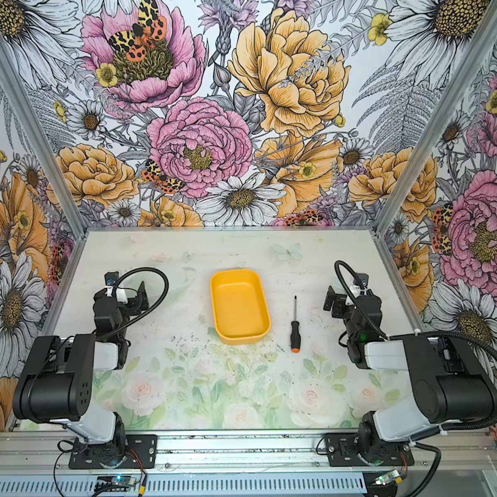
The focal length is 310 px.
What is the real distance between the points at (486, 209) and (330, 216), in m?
0.518
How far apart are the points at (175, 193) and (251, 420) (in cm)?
77.9
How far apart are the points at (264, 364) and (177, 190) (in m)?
0.665
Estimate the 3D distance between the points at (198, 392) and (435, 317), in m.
0.759
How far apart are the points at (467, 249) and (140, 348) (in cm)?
95.2
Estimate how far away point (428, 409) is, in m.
0.476
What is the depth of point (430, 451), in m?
0.636
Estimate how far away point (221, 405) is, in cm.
82.8
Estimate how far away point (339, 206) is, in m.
1.205
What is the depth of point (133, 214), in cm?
123.3
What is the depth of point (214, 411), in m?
0.818
